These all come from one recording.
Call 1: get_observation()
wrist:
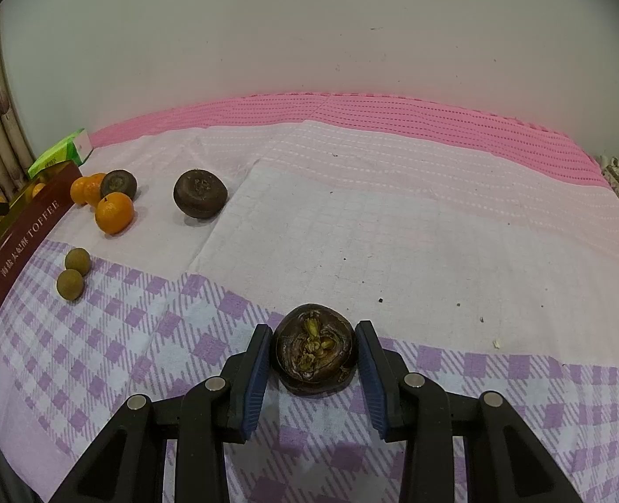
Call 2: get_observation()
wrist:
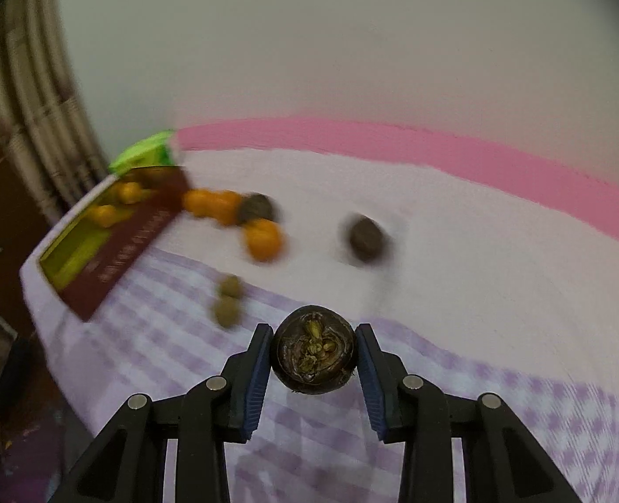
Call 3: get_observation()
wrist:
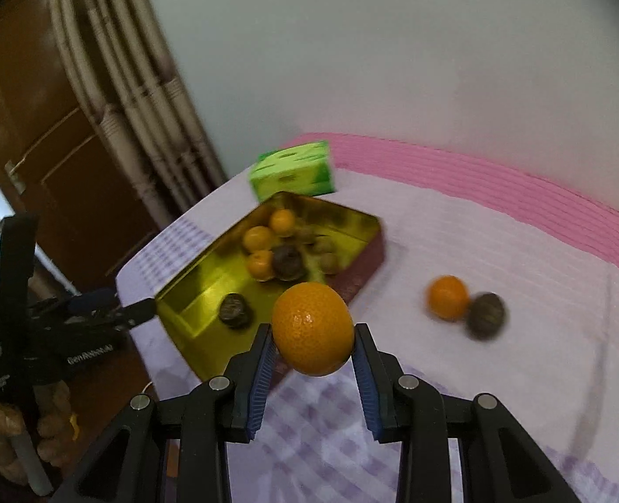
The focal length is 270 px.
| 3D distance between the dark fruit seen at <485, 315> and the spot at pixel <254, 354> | 0.195 meters |
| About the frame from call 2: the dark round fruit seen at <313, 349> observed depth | 0.103 meters |
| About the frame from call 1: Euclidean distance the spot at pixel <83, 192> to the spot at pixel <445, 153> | 0.397 meters |
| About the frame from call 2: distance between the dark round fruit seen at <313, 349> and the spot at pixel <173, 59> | 0.758 meters |
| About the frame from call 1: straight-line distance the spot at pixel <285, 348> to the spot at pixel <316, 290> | 0.047 meters |
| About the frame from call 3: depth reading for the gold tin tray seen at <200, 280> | 0.334 meters |
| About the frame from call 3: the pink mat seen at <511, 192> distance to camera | 0.316 meters |
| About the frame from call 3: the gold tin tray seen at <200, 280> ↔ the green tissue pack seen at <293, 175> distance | 0.209 meters |
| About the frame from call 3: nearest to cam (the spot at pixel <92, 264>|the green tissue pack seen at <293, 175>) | The green tissue pack seen at <293, 175> |
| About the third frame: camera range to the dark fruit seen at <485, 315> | 0.190 meters |
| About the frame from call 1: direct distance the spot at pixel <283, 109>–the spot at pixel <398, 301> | 0.339 meters |
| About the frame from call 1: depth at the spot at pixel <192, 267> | 0.142 meters |
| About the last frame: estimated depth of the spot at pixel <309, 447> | 0.176 meters |
